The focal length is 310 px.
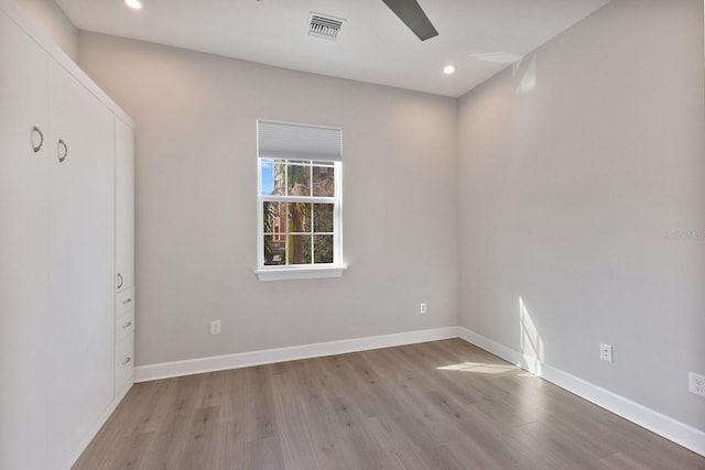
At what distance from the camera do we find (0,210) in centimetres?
117

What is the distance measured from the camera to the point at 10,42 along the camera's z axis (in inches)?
48.1

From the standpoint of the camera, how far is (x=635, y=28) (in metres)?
1.99

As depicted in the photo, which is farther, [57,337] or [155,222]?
[155,222]

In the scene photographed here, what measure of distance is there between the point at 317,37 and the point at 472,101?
1.84m

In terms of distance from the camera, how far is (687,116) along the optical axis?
1.77 meters

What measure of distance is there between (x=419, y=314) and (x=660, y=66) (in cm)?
274

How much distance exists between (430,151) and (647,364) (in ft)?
8.42

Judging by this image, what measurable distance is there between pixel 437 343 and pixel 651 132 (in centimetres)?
254

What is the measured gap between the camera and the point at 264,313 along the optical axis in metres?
2.91

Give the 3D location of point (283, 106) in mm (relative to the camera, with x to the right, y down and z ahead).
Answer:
(-661, -1237, 2961)

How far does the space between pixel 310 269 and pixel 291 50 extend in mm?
1975

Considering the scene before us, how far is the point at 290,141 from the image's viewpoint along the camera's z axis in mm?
2990

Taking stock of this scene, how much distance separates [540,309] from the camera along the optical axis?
2.65m

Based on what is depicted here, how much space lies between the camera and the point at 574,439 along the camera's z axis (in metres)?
1.84

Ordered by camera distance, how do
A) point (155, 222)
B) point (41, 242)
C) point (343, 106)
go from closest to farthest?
point (41, 242), point (155, 222), point (343, 106)

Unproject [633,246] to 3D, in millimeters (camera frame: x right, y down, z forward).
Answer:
(1848, 72, 2025)

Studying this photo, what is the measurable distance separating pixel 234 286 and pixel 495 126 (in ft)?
9.73

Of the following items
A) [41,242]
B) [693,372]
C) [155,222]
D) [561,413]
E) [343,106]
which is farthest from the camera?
[343,106]

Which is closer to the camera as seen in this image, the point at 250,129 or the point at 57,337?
the point at 57,337

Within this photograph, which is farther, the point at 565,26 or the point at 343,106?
the point at 343,106

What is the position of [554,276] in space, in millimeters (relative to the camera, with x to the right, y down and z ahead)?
(1657, 343, 2529)

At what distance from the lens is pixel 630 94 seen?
202 cm
